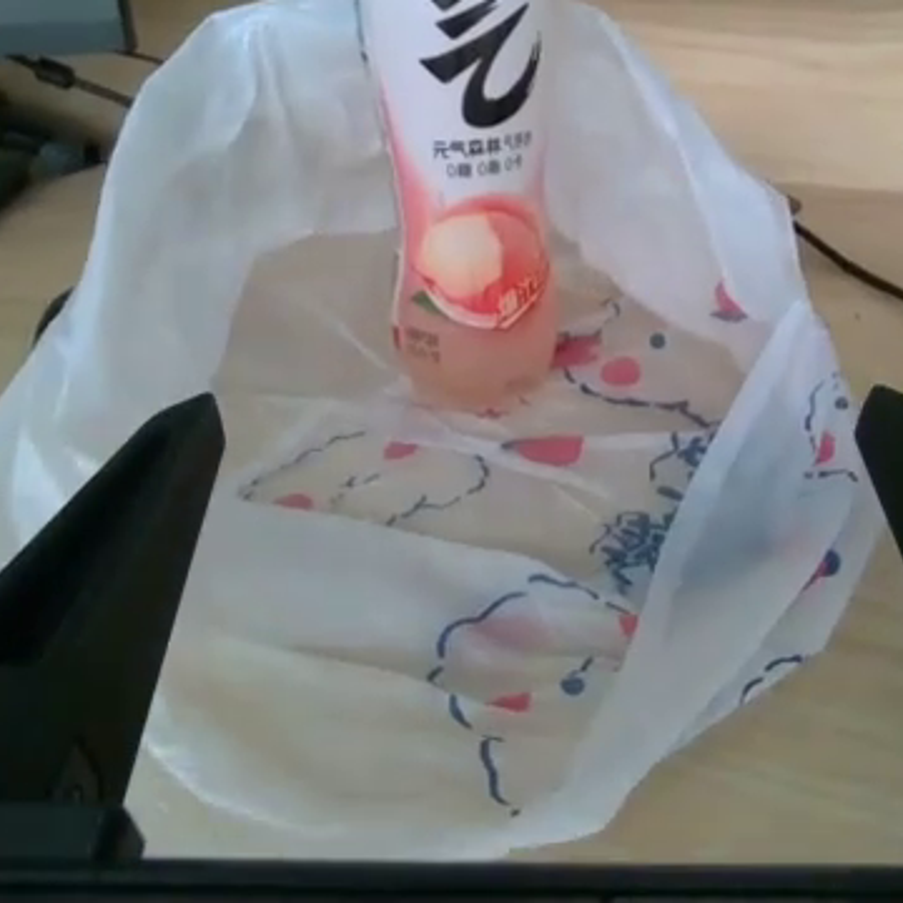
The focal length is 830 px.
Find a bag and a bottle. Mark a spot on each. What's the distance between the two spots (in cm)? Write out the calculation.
Bag: at (507, 588), depth ≈ 24.9 cm
Bottle: at (452, 51), depth ≈ 24.9 cm
Gap across the image ≈ 16.3 cm
Depth gap = 24.9 − 24.9 = 0.0 cm
Total distance = √(gap across the image² + depth gap²) = √(16.3² + 0.0²) = 16.3 cm
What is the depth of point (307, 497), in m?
0.29
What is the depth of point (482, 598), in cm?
24.5
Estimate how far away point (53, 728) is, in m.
0.07
